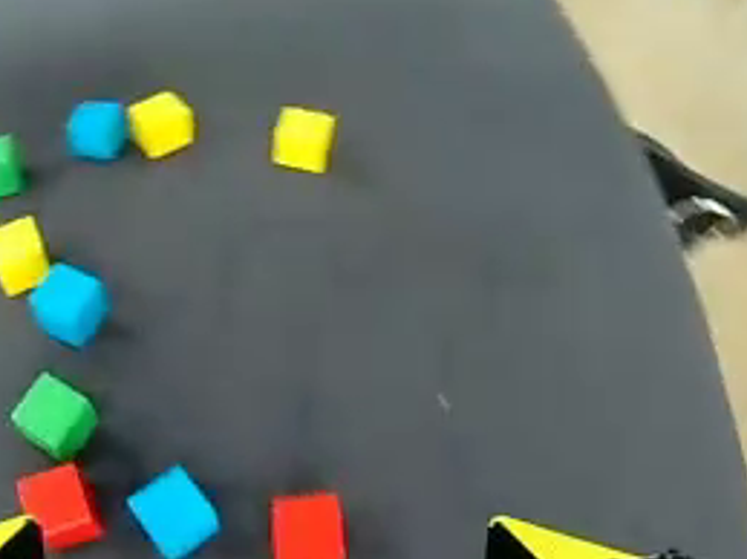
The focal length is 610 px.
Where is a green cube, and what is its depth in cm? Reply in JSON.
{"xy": [53, 413], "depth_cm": 28.1}
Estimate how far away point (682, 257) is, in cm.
40.8
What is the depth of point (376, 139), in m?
0.444
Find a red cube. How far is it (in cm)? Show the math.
Position in the image: (304, 522)
Opposite edges: (271, 539), (340, 532)
Span in pixels = sqrt((340 - 271)^2 + (539 - 532)^2) = 69 px
True span: about 3.1 cm
Depth = focal length * true span / span in pixels = 610 * 3.1 / 69 = 27.4 cm
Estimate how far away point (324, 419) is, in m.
0.322
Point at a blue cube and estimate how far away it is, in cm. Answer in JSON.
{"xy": [174, 514], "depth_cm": 26.0}
